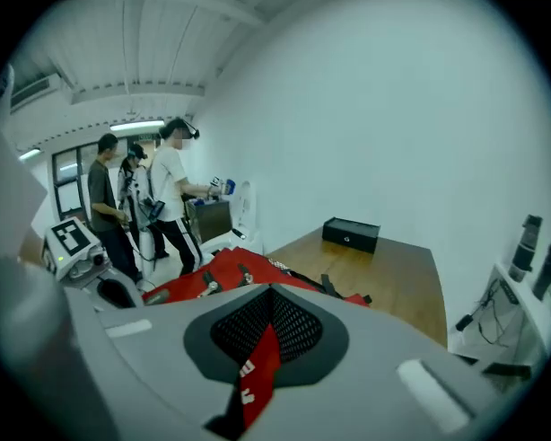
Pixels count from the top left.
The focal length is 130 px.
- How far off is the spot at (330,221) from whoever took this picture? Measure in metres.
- The camera is 0.628 metres from the spot at (330,221).
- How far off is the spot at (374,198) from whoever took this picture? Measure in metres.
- The camera is 0.564 metres from the spot at (374,198).
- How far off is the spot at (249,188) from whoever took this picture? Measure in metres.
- The camera is 1.200 metres from the spot at (249,188).
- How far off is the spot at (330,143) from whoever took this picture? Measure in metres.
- The camera is 0.653 metres from the spot at (330,143).
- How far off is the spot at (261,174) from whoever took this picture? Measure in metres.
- The camera is 1.116 metres from the spot at (261,174).
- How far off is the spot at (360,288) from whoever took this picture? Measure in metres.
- The camera is 0.311 metres from the spot at (360,288).
